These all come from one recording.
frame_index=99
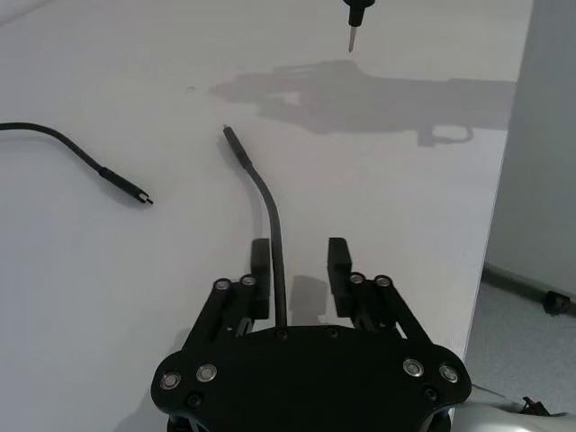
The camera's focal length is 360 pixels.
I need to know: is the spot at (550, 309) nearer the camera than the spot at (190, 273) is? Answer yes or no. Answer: No.
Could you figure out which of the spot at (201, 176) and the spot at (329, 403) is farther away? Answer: Of the spot at (201, 176) and the spot at (329, 403), the one with the larger depth is the spot at (201, 176).
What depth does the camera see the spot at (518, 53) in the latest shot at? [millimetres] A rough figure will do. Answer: The spot at (518, 53) in the latest shot sits 326 millimetres from the camera.
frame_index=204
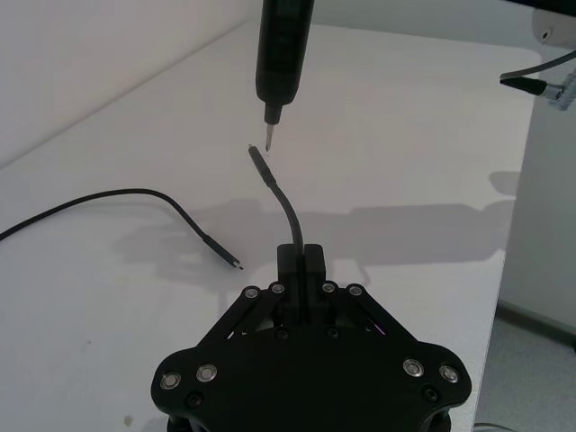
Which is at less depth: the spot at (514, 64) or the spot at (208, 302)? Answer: Weighing the spot at (514, 64) against the spot at (208, 302) for camera distance, the nearer is the spot at (208, 302).
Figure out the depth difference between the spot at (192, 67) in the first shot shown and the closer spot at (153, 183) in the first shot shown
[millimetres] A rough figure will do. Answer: How much farther the spot at (192, 67) in the first shot shown is than the spot at (153, 183) in the first shot shown from the camera: 93 millimetres.
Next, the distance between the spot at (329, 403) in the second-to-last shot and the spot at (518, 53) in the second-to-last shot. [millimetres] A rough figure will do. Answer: The Euclidean distance from the spot at (329, 403) in the second-to-last shot to the spot at (518, 53) in the second-to-last shot measures 371 millimetres.
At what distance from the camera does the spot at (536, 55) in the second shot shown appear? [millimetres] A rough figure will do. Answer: As far as I can tell, the spot at (536, 55) in the second shot shown is 544 millimetres from the camera.
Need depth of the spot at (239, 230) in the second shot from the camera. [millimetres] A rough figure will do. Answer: The distance between the lens and the spot at (239, 230) in the second shot is 317 millimetres.
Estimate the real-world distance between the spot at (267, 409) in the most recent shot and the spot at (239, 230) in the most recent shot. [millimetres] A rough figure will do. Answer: The actual distance between the spot at (267, 409) in the most recent shot and the spot at (239, 230) in the most recent shot is close to 232 millimetres.
